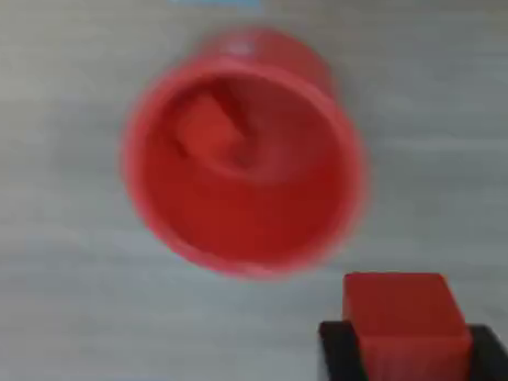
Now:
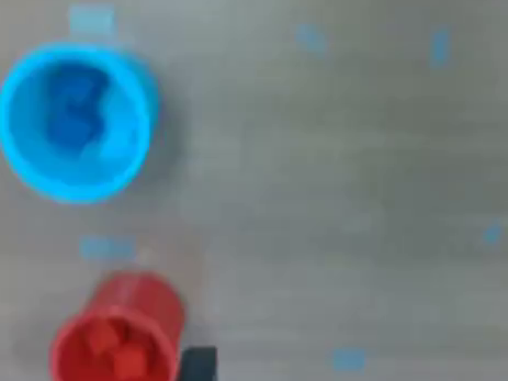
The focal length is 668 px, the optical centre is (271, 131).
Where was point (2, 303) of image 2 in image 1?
[36, 89]
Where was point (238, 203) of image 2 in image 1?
out of view
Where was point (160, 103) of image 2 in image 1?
out of view
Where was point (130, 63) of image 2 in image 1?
out of view
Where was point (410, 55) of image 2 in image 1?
out of view
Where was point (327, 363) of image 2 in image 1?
out of view
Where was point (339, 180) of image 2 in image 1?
out of view
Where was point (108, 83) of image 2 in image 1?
out of view
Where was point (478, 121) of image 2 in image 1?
out of view
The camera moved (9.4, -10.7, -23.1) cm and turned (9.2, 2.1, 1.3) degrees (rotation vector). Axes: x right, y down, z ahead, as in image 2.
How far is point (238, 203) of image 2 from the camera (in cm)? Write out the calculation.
Same point in image 1: out of view, so can't triangulate
Depth ≈ 52.9 cm
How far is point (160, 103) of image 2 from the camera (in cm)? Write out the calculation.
Same point in image 1: out of view, so can't triangulate
Depth ≈ 50.7 cm
